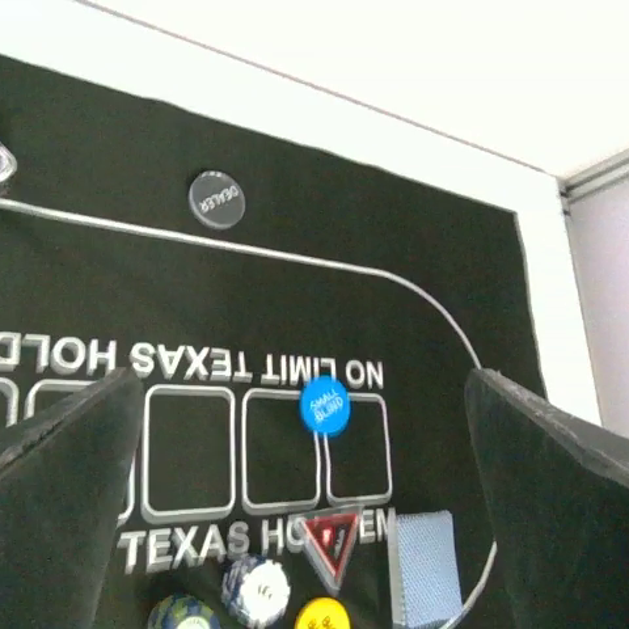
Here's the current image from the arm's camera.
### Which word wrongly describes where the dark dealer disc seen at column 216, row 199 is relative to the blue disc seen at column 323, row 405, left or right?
right

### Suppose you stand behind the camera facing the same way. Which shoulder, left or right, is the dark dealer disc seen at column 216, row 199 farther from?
right

